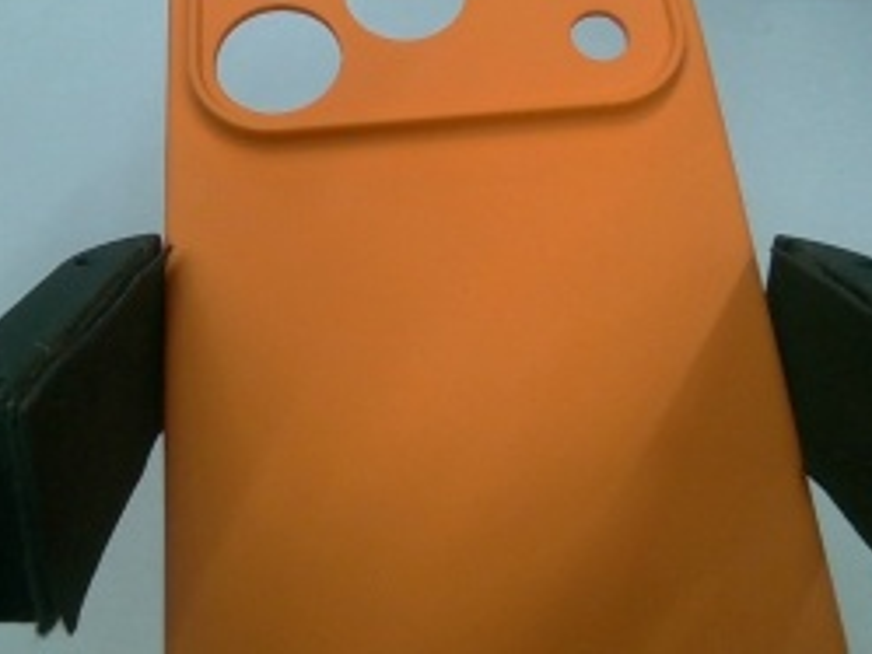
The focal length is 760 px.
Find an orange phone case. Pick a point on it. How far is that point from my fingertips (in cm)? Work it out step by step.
Where the fingertips would meet: at (447, 284), depth ≈ 11.4 cm
Orange phone case: at (481, 449), depth ≈ 8.0 cm
Ahead = object depth − fingertip depth = 8.0 − 11.4 = -3.4 cm
Right of the fingertips ≈ 0.1 cm
Down from the fingertips ≈ 1.5 cm
Total distance = √(ahead² + right² + down²) = √((-3.4)² + 0.1² + 1.5²) = 3.7 cm
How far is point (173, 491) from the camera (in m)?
0.080
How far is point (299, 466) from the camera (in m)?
0.079
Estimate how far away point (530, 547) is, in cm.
7.6
